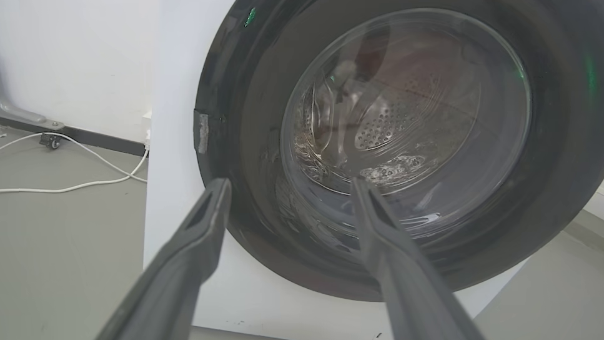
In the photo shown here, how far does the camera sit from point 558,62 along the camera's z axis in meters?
0.325

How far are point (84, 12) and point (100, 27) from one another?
0.054 metres

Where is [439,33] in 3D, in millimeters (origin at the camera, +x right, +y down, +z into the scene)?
(153, -152, 340)

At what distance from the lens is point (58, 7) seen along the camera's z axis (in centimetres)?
81.8

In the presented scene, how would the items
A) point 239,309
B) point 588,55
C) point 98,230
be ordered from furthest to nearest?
1. point 98,230
2. point 239,309
3. point 588,55

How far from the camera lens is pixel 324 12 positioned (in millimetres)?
307

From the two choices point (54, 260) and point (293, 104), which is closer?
point (293, 104)

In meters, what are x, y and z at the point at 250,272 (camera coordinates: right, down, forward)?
(-0.085, 0.169, 0.507)

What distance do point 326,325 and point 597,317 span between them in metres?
0.978

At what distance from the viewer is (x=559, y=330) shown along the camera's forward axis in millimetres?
857

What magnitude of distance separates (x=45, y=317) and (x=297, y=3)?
698 millimetres

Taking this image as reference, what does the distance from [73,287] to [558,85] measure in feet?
2.878

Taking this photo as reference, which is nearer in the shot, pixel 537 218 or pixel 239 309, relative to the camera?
pixel 537 218

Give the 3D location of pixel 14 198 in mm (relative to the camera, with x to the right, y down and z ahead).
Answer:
(-759, 75, 772)

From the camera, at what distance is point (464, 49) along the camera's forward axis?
351 millimetres

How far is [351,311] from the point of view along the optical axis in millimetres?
568

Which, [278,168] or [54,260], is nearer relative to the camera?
[278,168]

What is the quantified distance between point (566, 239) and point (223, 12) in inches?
66.44

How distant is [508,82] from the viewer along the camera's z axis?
360 mm

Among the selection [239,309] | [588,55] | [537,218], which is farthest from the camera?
[239,309]

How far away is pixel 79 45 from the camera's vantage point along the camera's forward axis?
2.884ft

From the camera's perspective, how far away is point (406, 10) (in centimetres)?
31.5

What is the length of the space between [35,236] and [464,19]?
93.5 centimetres
